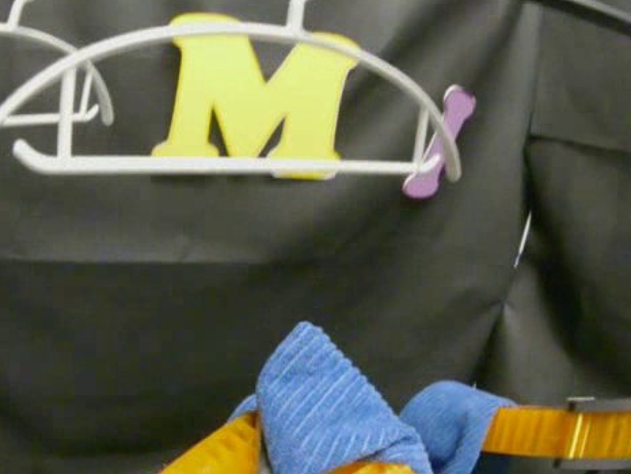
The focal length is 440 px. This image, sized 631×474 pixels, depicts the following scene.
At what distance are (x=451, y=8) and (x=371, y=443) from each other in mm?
900

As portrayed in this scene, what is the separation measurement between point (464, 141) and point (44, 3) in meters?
0.84

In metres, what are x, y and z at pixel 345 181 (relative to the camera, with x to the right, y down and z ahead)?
(0.056, -0.116, 0.794)

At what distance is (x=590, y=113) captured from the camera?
82.7 cm

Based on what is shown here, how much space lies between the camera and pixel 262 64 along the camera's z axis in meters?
0.66

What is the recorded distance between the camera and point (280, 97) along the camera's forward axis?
0.68 meters

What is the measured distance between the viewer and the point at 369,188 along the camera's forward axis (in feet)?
2.69

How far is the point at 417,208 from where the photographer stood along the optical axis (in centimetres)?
87.6

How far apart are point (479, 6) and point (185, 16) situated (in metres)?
0.60

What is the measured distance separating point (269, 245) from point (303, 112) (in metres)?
0.28

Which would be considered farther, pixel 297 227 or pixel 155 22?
pixel 297 227

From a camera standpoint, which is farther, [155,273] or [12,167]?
[155,273]

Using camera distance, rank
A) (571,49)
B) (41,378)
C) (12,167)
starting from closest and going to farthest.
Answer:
(12,167)
(41,378)
(571,49)

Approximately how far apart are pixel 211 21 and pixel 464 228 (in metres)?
0.70

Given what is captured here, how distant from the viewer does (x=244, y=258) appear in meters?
0.78

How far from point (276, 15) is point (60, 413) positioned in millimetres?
981

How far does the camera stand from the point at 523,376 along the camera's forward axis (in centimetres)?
105.5

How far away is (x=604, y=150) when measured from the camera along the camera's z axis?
82.0 cm

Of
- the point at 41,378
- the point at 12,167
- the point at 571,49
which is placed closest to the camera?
the point at 12,167

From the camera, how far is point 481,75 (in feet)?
2.63

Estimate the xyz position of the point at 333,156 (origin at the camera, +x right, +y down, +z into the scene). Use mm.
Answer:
(33, -164, 770)

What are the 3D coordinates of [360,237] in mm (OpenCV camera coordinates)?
(90, 1, 865)
